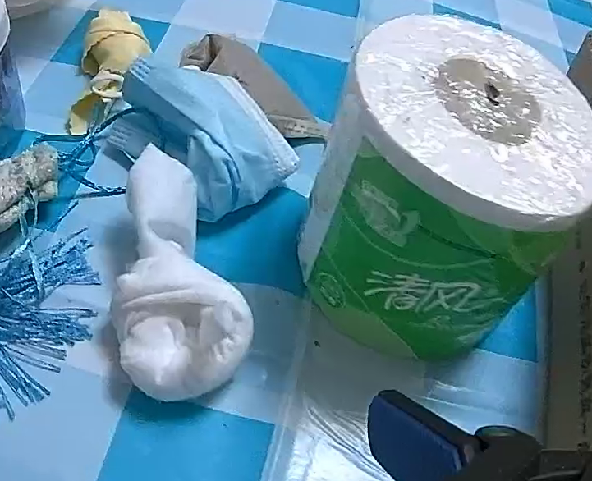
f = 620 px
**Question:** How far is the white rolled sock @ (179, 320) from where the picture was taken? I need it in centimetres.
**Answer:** 20.5 cm

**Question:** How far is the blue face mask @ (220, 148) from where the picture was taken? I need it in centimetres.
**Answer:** 24.7 cm

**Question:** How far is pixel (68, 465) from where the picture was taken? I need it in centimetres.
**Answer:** 19.2 cm

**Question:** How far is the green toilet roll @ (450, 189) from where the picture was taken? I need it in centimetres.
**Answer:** 17.0 cm

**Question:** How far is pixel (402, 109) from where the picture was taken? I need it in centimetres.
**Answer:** 18.3 cm

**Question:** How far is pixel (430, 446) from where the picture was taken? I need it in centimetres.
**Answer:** 11.6 cm

